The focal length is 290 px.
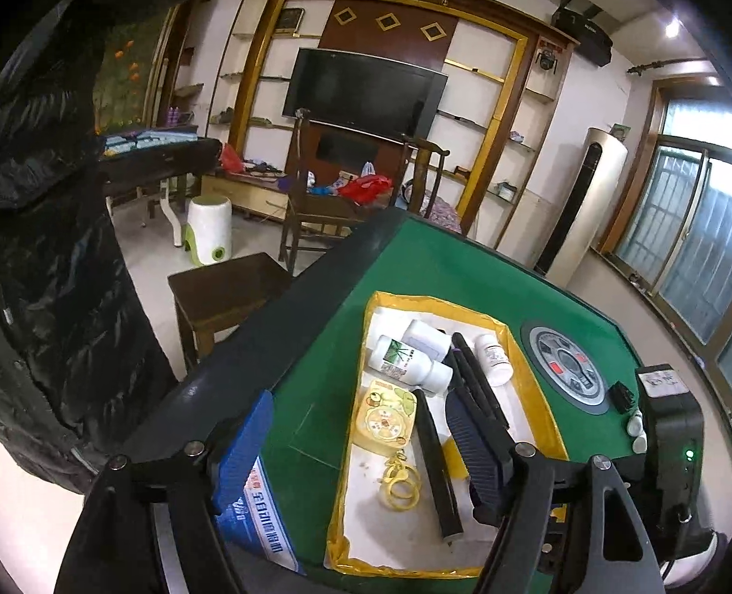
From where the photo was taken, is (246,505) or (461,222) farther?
(461,222)

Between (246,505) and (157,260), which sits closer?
(246,505)

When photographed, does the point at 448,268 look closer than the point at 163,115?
Yes

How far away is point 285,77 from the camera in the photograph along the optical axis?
2.000m

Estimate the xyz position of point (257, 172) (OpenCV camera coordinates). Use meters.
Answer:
(-0.980, -1.147, 2.339)

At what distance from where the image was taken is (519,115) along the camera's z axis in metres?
1.729

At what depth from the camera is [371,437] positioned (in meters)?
0.196

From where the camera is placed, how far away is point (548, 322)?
522 mm

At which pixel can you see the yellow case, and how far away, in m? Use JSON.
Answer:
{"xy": [387, 419], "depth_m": 0.213}

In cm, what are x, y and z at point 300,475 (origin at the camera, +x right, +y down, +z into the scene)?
(-4.6, 12.6, 17.4)

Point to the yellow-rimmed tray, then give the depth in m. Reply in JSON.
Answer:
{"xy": [536, 402], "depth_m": 0.250}

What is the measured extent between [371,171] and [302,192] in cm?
105.5

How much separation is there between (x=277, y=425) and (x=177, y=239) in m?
1.988

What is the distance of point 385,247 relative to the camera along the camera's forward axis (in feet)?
1.822

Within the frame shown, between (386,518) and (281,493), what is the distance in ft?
0.246

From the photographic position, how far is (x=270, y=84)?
2.070m

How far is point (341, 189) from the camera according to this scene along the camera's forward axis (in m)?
2.171

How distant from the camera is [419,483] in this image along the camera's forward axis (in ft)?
0.605

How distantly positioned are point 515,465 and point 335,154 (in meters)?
2.596
